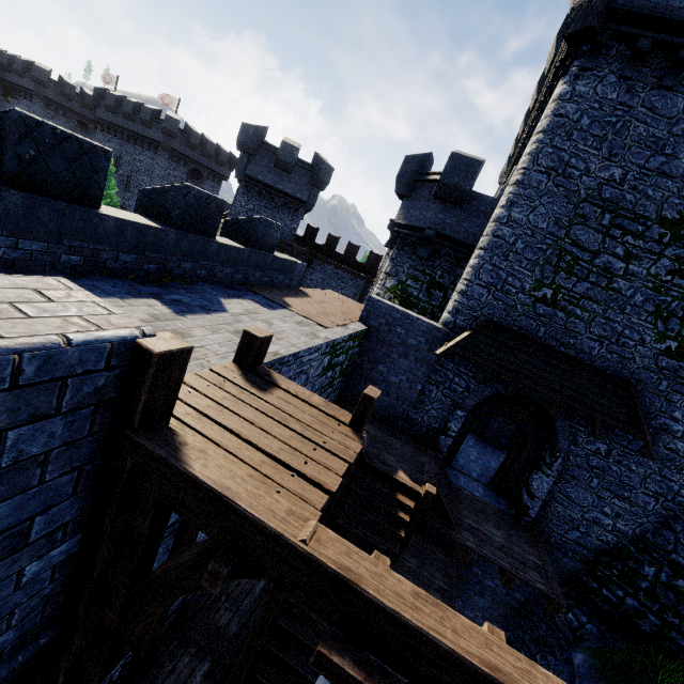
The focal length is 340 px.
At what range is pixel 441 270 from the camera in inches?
627

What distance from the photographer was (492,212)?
14.6 metres

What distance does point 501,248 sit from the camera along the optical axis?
1067 cm

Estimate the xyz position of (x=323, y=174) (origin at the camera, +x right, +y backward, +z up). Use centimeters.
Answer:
(-139, -2541, 1243)

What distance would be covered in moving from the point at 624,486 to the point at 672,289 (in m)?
5.99

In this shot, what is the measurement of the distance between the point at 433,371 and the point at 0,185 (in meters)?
11.0

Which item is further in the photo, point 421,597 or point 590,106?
point 590,106

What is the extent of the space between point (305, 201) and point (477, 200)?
15.0 meters

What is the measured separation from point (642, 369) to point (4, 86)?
6759cm

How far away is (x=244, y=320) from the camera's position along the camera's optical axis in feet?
22.8

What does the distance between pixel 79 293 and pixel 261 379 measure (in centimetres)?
224

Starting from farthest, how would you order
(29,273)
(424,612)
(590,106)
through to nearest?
(590,106) → (29,273) → (424,612)

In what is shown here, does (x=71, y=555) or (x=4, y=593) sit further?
(x=71, y=555)

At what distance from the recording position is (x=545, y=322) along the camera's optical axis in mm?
10547

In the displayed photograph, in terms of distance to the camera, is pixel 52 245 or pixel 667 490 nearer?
pixel 52 245

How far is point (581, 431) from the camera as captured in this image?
10602 millimetres

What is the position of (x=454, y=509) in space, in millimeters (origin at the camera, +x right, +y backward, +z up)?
(3441, -10438, -5105)

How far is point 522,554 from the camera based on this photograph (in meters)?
9.70

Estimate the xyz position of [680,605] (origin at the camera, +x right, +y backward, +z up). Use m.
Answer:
(9.38, -9.48, -7.31)

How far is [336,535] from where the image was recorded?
2.13m

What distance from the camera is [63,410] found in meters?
1.93

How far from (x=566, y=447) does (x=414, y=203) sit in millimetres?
12322

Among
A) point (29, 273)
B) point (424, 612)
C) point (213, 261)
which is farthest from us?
point (213, 261)
